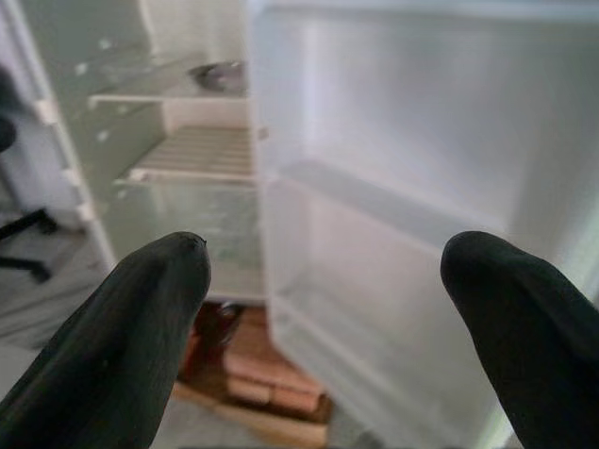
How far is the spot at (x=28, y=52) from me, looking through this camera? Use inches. around 23.1 inches
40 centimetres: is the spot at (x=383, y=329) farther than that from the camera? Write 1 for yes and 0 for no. 1
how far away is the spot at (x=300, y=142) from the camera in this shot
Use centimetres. around 49.9 centimetres
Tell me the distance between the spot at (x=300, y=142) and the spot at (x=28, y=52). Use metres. around 0.454 metres
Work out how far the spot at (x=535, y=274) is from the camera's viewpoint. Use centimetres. around 7.2 centimetres
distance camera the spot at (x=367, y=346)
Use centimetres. around 56.1 centimetres
